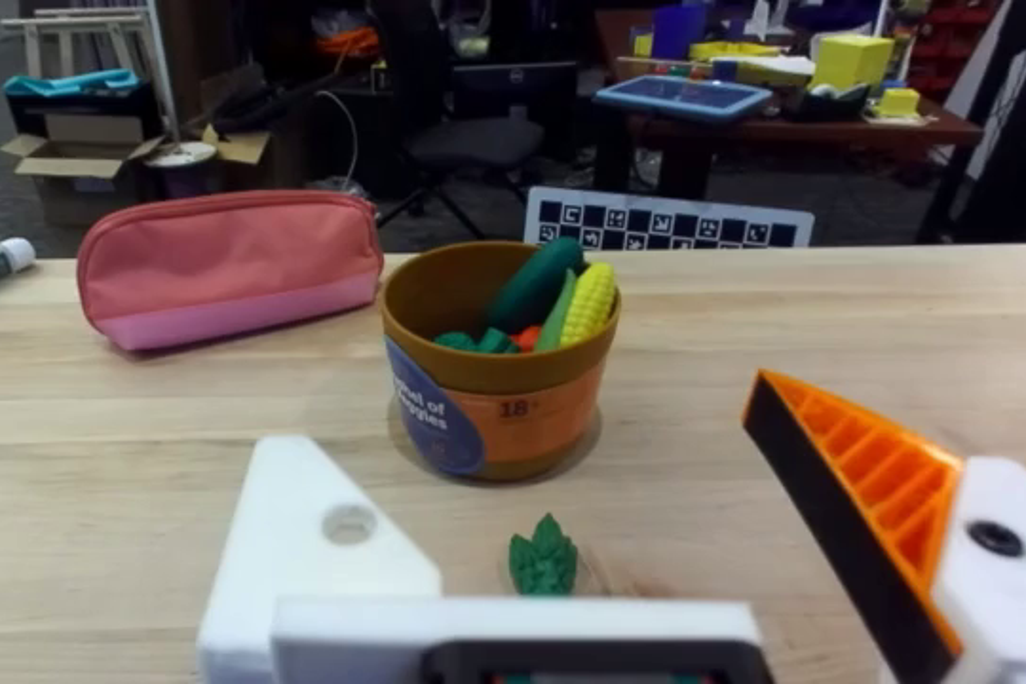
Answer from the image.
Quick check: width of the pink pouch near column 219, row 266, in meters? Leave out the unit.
0.111
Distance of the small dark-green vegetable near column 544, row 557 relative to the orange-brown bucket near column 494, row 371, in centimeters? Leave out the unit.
9.7
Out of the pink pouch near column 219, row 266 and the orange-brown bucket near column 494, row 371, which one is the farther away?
pink pouch
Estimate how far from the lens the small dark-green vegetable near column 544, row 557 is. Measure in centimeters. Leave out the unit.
34.8
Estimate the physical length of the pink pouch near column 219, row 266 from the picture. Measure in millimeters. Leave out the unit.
237
